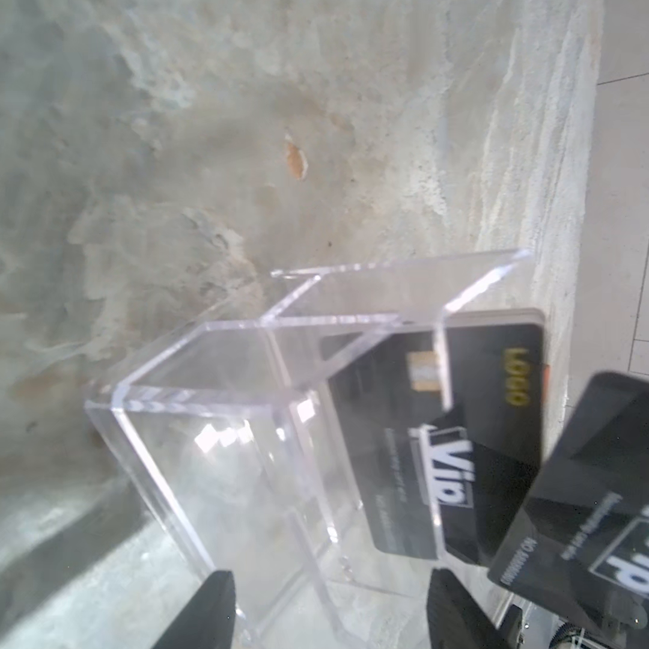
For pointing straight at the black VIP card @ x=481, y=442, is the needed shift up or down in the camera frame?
Up
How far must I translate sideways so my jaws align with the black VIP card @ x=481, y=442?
Right: 4.0 cm
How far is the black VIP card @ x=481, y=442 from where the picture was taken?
Approximately 10.5 cm
